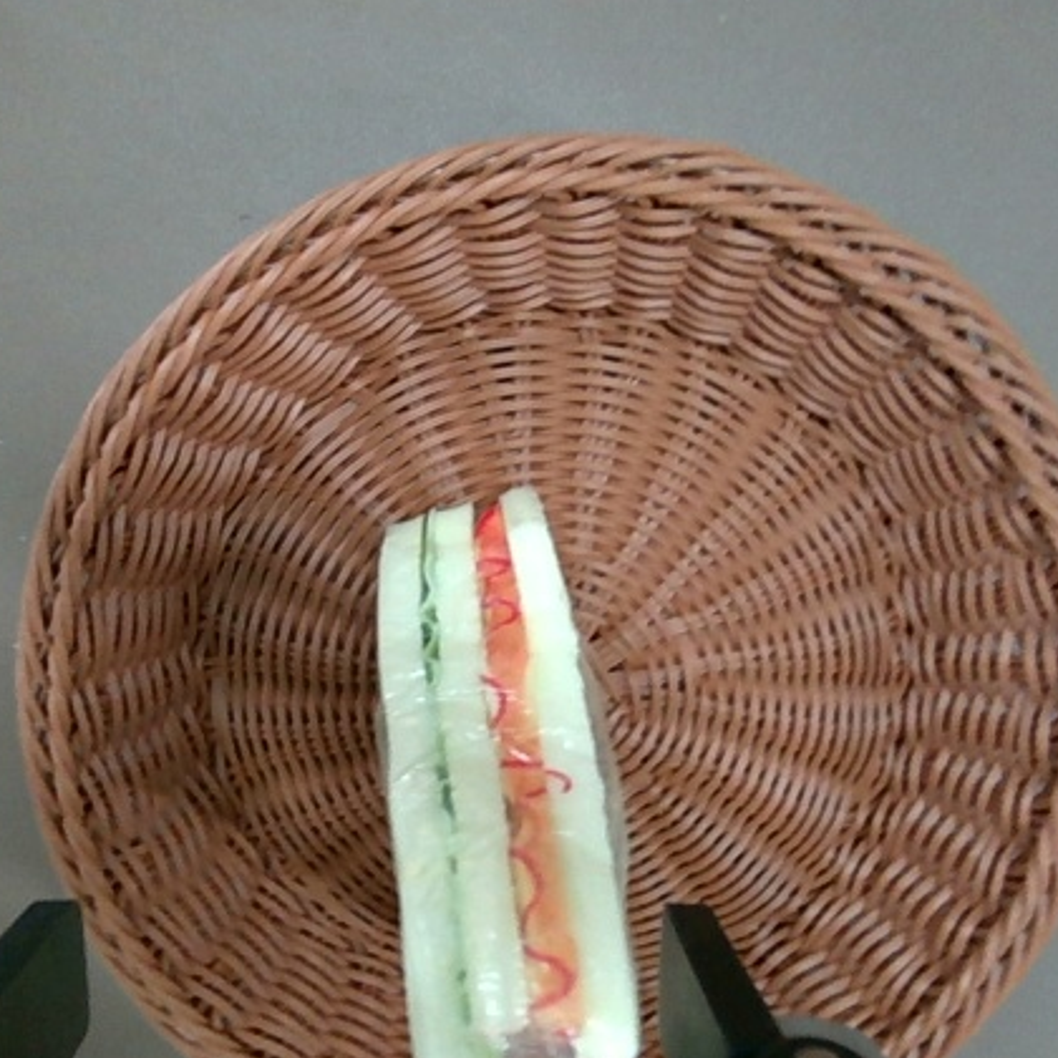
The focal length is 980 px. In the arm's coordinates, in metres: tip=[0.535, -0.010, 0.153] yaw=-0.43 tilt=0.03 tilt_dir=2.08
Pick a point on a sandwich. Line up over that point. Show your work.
Sandwich: at (500, 822)
Where the gripper would land: (404, 788)
Gap right in the image ≈ 0.022 m
Gap up in the image ≈ -0.005 m
Image right, in the arm's axes = (cos(yaw), sin(yaw)) = (cos(-0.43), sin(-0.43)) = (0.909, -0.417)
Image up, in the arm's axes = (-sin(yaw), cos(yaw)) = (0.417, 0.909)
Move = gap right × image right + gap up × image up = 0.022 × (0.909, -0.417) + (-0.005) × (0.417, 0.909) = (0.018, -0.014) m
Target = tip + move = (0.535, -0.010) + (0.018, -0.014) = (0.553, -0.024) m
Distance to move = √(0.018² + (-0.014)²) = 0.023 m
Lined up to begin with (within 0.02 m)? 0.023 ≥ 0.02, so no
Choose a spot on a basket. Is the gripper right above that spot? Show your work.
Basket: at (142, 618)
Where the gripper would land: (404, 788)
Gap right in the image ≈ -0.078 m
Gap up in the image ≈ 0.031 m
Image right, in the arm's axes = (cos(yaw), sin(yaw)) = (cos(-0.43), sin(-0.43)) = (0.909, -0.417)
Image up, in the arm's axes = (-sin(yaw), cos(yaw)) = (0.417, 0.909)
Move = gap right × image right + gap up × image up = -0.078 × (0.909, -0.417) + 0.031 × (0.417, 0.909) = (-0.058, 0.061) m
Target = tip + move = (0.535, -0.010) + (-0.058, 0.061) = (0.477, 0.051) m
Distance to move = √((-0.058)² + 0.061²) = 0.084 m
Lined up (within 0.02 m)? 0.084 ≥ 0.02, so no
